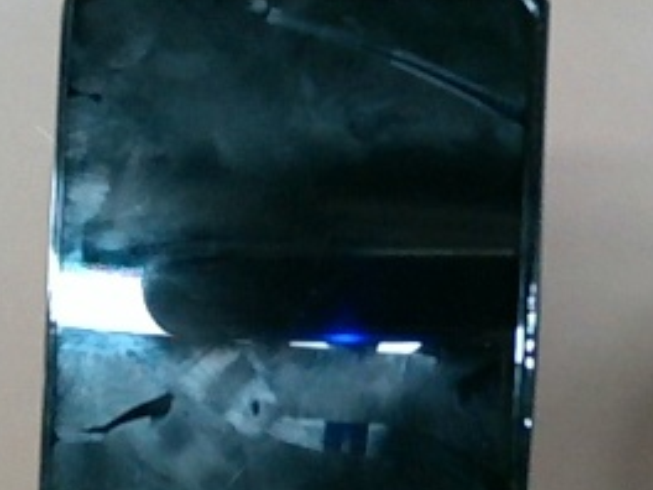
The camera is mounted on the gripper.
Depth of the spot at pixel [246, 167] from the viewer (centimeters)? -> Around 13.8 centimeters
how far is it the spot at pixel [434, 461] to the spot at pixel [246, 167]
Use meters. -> Around 0.050 meters
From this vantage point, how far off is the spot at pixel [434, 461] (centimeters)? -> Around 13.6 centimeters
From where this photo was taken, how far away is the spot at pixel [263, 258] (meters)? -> Around 0.138 meters
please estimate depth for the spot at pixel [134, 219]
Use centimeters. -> Around 13.8 centimeters
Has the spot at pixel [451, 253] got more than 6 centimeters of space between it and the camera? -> Yes
